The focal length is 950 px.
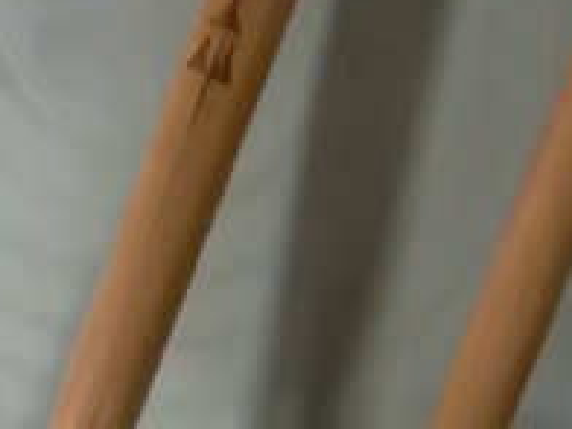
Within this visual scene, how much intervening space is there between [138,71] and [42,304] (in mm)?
30

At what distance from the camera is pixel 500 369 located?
0.080m

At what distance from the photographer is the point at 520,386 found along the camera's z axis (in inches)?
3.18

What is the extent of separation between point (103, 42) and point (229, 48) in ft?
0.088

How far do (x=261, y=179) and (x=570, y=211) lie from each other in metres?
0.035

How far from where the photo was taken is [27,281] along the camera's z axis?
0.112 metres

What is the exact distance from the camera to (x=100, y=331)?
0.084m

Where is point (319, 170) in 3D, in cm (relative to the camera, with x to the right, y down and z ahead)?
(0.4, -0.5, 9.9)

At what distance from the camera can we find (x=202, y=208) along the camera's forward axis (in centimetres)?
8.3

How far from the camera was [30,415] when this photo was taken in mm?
115

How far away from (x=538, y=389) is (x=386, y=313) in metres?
0.018

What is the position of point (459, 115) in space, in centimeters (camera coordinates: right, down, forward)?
(1.8, -1.0, 9.4)

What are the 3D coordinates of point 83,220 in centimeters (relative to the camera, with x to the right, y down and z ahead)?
(-2.2, 0.1, 10.8)

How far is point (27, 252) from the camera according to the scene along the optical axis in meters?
0.111

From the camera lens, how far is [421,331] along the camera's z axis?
0.326ft

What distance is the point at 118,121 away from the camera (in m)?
0.104
